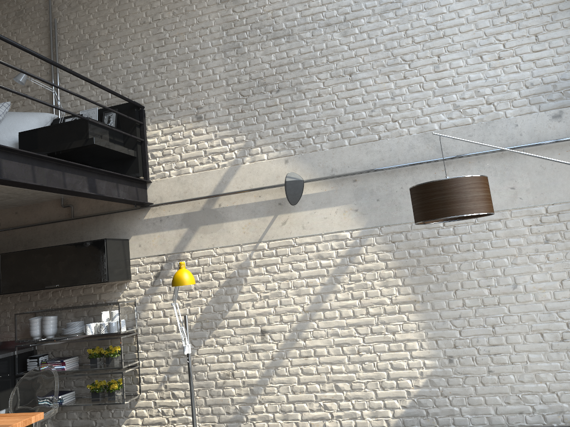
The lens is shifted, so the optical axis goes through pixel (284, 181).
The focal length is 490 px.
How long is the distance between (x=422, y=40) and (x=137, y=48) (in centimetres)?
304

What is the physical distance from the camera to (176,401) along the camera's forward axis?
477 centimetres

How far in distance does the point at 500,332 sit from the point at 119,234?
3757 mm

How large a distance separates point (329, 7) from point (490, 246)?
2.70 metres

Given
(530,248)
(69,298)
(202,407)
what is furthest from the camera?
(69,298)

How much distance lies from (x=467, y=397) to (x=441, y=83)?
107 inches

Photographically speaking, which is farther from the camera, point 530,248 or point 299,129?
point 299,129

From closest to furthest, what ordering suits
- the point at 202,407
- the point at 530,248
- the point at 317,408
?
1. the point at 530,248
2. the point at 317,408
3. the point at 202,407

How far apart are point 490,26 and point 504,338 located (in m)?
2.70

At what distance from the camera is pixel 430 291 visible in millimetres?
4257

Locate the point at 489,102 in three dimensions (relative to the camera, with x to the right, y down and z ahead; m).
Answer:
(1.79, -0.69, 4.32)

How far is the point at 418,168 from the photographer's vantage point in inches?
174

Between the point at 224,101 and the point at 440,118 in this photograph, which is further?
the point at 224,101

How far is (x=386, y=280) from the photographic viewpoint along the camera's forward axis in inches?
172

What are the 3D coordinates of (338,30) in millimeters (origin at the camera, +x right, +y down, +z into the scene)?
(525, -1479, 4813)

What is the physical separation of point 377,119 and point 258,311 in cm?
212

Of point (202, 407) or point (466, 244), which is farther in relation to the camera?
point (202, 407)

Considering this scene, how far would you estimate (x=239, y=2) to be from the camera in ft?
16.9

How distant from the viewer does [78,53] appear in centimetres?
567

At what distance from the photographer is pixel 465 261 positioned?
4214 mm

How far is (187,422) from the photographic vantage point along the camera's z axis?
4.71m

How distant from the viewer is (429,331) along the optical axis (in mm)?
4216

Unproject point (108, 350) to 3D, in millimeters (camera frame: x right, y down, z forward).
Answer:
(-1727, 1654, 4814)
